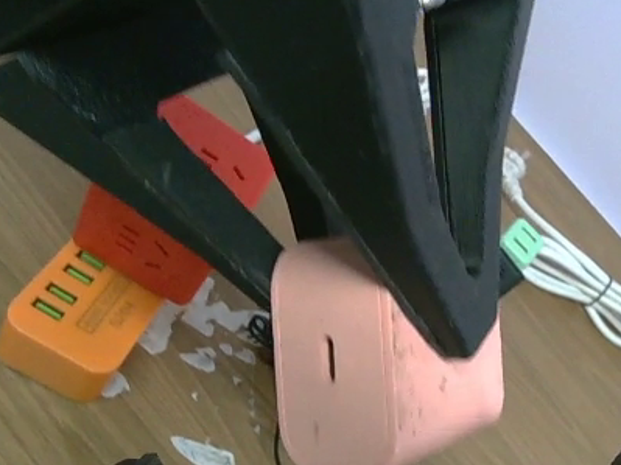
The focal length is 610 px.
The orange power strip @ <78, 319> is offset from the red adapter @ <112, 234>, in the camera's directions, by 13 mm to the left, 36 mm down and 4 mm back.
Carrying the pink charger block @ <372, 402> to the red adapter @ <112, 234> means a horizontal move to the left in the frame.
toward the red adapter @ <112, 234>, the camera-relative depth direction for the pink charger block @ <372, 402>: farther
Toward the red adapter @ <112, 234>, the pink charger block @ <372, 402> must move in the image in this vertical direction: up.
